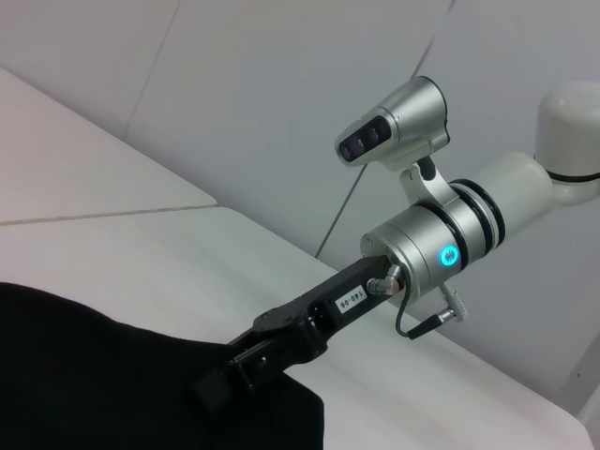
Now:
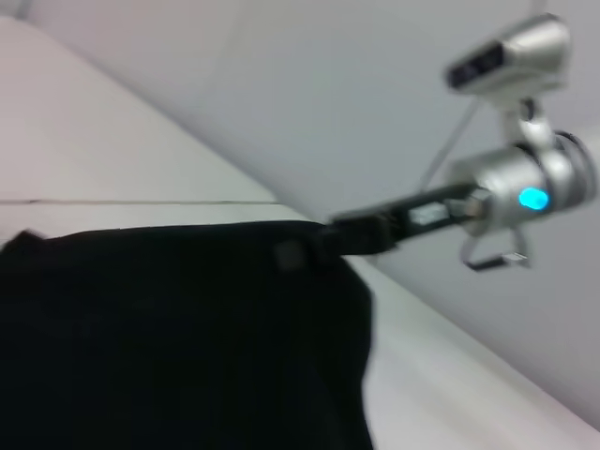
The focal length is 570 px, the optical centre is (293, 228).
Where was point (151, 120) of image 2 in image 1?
[86, 133]
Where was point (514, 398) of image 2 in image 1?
[465, 376]
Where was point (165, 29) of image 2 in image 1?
[94, 40]
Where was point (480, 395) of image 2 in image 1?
[431, 376]
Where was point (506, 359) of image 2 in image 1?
[457, 339]
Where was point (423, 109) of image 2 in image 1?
[357, 103]
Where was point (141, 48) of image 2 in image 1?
[70, 61]
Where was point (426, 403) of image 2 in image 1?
[377, 389]
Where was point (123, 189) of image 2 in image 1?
[57, 206]
